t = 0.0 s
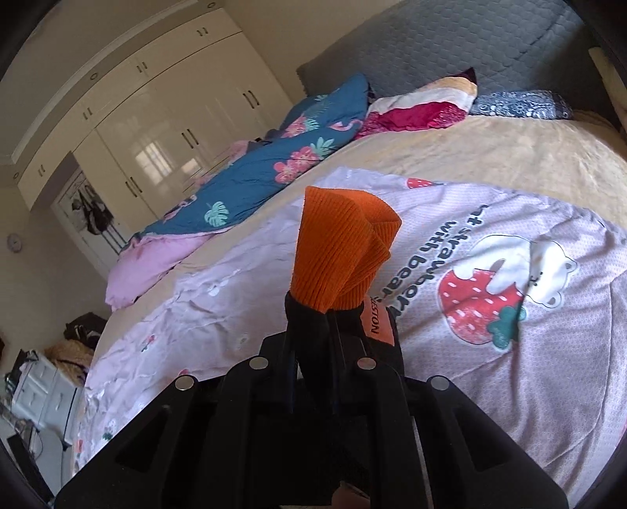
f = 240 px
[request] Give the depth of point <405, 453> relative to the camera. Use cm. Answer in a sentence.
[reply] The z-distance from the camera to point <405, 453> is 3.9 cm.
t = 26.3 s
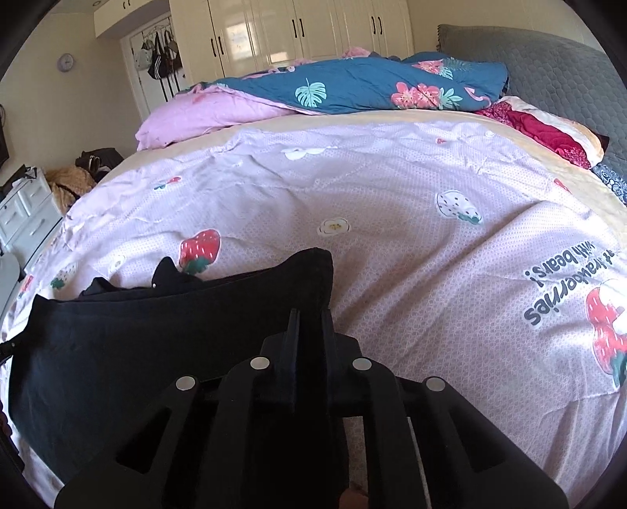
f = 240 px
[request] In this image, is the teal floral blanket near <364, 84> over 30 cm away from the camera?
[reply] yes
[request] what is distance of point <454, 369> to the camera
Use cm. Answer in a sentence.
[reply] Point <454, 369> appears at a camera distance of 12.0 cm.
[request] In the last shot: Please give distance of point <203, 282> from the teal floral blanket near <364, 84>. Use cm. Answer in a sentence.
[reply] distance from point <203, 282> to the teal floral blanket near <364, 84> is roughly 78.4 cm
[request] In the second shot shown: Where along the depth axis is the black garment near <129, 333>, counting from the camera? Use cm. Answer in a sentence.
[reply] The depth of the black garment near <129, 333> is 15.4 cm.
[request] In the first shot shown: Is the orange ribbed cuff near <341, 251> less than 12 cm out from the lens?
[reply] yes
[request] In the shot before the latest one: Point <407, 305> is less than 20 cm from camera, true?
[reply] no
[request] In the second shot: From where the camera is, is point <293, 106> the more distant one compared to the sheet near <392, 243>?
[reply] yes
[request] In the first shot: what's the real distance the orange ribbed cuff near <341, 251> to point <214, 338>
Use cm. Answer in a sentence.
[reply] From the orange ribbed cuff near <341, 251> to point <214, 338> it is 38.2 cm.
